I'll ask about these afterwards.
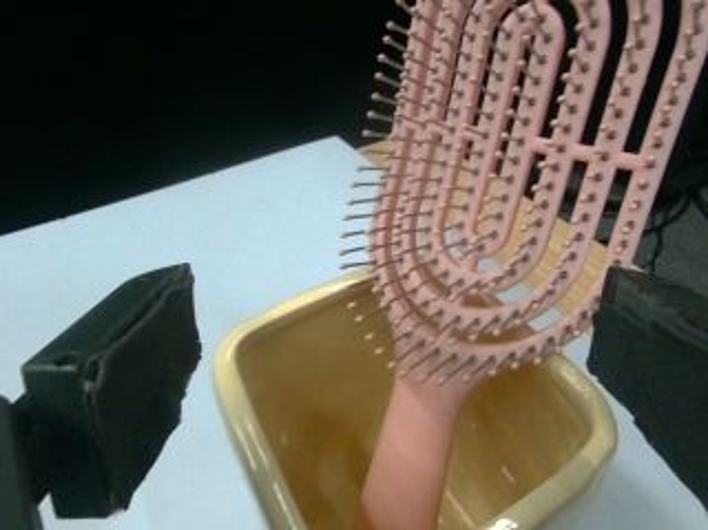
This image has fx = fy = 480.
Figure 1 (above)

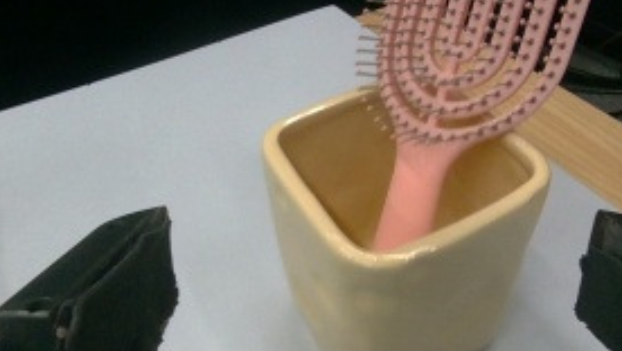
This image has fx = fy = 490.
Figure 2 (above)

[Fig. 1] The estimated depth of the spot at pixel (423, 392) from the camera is 0.132 m.
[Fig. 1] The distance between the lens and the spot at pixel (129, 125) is 0.538 m.
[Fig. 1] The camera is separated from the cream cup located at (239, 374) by 0.129 m.
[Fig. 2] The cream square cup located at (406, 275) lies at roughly 0.143 m from the camera.
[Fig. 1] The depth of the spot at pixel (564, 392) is 0.120 m.
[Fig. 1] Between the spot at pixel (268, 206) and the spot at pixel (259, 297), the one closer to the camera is the spot at pixel (259, 297).
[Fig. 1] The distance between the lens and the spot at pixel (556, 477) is 0.102 m.
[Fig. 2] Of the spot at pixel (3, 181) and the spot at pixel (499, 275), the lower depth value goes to the spot at pixel (499, 275).
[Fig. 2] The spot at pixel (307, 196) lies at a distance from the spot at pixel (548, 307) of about 0.160 m.
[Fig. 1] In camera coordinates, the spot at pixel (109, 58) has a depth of 0.494 m.
